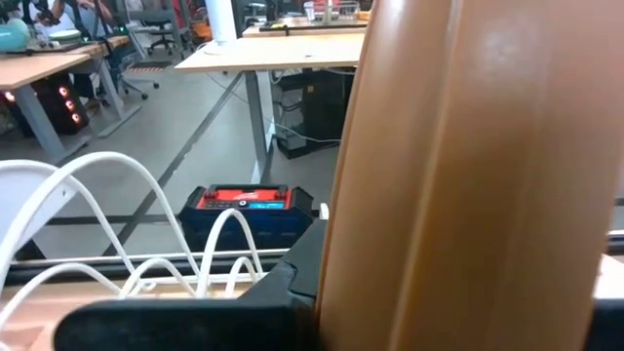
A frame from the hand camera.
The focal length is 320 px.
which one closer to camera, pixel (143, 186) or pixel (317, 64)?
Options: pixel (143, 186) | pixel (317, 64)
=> pixel (317, 64)
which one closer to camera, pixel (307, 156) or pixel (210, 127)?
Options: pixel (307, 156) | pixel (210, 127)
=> pixel (307, 156)
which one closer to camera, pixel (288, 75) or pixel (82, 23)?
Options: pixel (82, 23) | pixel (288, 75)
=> pixel (288, 75)
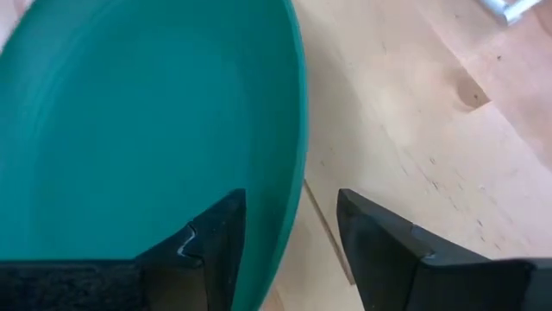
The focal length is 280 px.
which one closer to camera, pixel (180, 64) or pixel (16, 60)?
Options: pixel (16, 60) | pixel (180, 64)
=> pixel (180, 64)
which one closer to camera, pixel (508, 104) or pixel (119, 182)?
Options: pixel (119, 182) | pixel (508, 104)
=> pixel (508, 104)
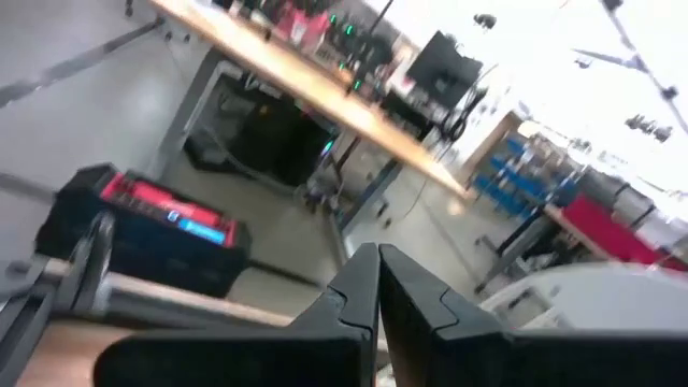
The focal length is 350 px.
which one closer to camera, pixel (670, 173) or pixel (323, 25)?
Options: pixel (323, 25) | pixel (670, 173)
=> pixel (323, 25)
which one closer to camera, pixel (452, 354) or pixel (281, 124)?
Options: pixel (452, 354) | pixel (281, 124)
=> pixel (452, 354)
